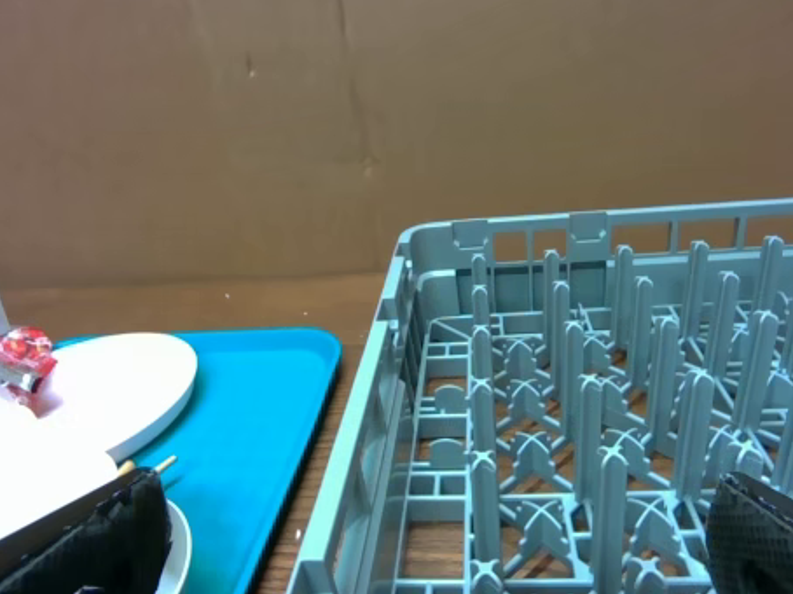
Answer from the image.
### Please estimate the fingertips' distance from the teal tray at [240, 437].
13.6 in

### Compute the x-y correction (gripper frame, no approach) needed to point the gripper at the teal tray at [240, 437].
left 5.5 in and down 7.5 in

